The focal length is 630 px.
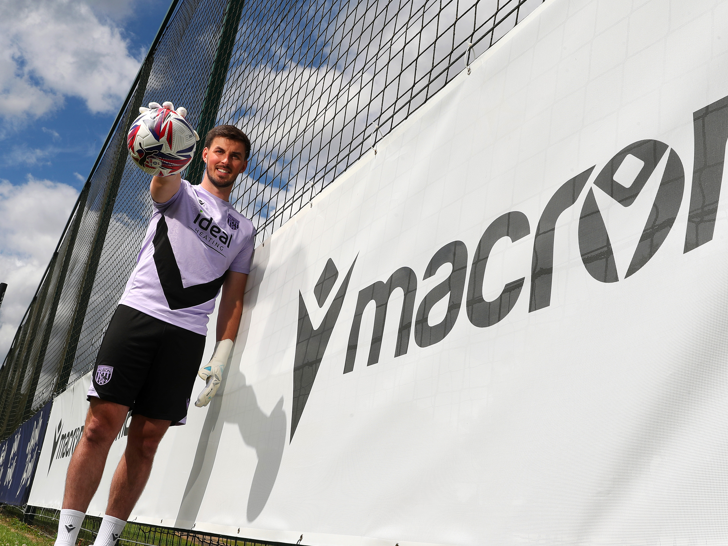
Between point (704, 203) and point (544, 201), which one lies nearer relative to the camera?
point (704, 203)

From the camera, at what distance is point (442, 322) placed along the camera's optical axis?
140 centimetres

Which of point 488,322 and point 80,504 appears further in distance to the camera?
point 80,504

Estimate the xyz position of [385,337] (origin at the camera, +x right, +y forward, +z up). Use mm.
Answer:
(55, 1593, -165)

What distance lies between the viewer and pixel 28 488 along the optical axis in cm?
681

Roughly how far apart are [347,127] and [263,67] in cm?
119

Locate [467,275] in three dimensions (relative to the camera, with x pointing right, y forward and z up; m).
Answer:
(0.23, 1.37, 0.00)

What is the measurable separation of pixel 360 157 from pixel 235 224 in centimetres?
80

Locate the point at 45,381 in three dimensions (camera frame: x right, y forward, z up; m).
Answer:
(-4.64, 9.26, -1.59)

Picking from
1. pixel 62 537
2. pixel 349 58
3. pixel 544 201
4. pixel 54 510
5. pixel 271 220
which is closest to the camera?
pixel 544 201

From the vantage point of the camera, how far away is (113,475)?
9.37ft

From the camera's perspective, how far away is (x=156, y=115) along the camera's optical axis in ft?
6.83

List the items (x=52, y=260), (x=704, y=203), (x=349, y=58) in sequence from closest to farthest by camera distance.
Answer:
1. (x=704, y=203)
2. (x=349, y=58)
3. (x=52, y=260)

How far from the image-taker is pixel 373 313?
66.4 inches

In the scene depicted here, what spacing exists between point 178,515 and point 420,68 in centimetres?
193

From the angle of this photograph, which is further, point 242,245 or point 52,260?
point 52,260

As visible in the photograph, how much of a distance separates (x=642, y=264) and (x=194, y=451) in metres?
2.11

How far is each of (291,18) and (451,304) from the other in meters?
2.28

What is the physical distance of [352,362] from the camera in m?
1.70

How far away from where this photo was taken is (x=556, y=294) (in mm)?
1113

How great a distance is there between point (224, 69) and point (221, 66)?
4 cm

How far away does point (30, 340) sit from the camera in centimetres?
1229

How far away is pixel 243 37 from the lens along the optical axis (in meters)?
4.00
